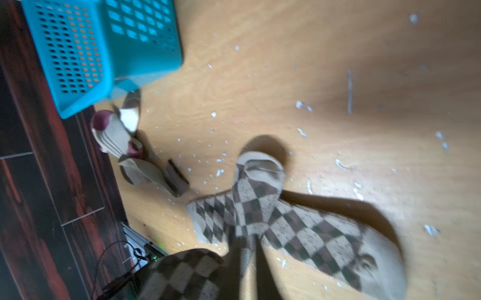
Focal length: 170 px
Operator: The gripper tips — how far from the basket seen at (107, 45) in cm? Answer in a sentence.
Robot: I'd put it at 18.3 cm.
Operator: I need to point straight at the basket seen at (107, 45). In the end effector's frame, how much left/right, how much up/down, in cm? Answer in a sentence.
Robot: Shift 11.6 cm to the left and 9.8 cm up.
